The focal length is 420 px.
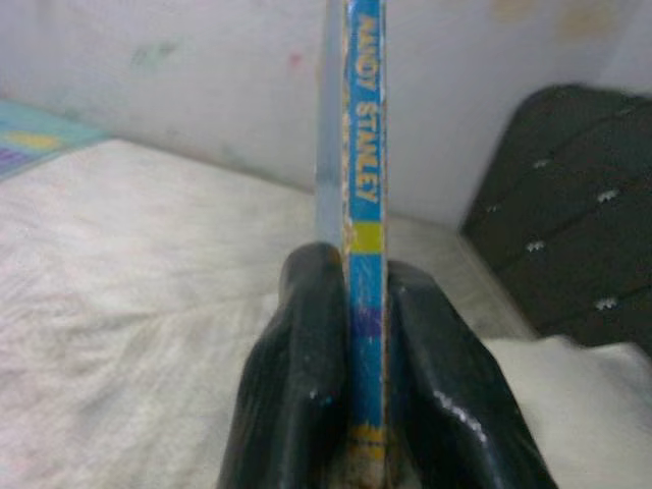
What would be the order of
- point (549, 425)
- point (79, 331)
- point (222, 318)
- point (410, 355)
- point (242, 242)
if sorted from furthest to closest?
point (242, 242), point (222, 318), point (79, 331), point (549, 425), point (410, 355)

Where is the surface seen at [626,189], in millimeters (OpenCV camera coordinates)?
(582, -106, 823)

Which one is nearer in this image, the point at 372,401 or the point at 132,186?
the point at 372,401

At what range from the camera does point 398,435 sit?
0.217 feet

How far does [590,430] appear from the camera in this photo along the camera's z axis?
0.483 m

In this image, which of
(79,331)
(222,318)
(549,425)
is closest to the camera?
(549,425)

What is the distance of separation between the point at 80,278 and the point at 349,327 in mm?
751

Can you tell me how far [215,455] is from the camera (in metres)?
0.484

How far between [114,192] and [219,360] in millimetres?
597

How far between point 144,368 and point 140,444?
0.118 meters

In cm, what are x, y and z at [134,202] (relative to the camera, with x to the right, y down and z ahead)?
(-46.7, -9.8, 98.2)

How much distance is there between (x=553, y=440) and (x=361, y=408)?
0.524 metres

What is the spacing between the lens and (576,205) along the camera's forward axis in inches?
36.92

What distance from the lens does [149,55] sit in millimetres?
1259

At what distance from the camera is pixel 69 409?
48.3 centimetres

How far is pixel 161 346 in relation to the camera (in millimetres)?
609

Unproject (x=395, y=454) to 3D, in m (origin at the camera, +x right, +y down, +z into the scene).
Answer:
(0.010, 0.034, 0.066)

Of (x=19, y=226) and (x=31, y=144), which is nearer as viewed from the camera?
(x=19, y=226)

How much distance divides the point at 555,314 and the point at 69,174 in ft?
3.875

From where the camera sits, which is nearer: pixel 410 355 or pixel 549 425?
pixel 410 355

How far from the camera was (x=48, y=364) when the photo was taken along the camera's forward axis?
528 mm

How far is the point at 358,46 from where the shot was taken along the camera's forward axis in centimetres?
8.7

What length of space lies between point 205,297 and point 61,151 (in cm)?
70.9
